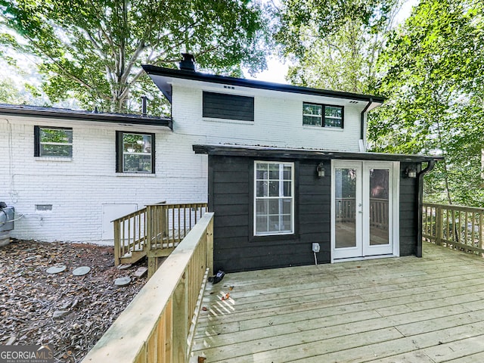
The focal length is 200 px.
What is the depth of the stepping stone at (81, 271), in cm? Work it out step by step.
Opposite edges: (72, 272), (90, 269)
True span ≈ 40.1 cm
Span in pixels = √((90 − 72)² + (272 − 269)²) = 18 px
Distance = focal length × true span / span in pixels = 200 × 40.1 / 18 = 445.6 cm
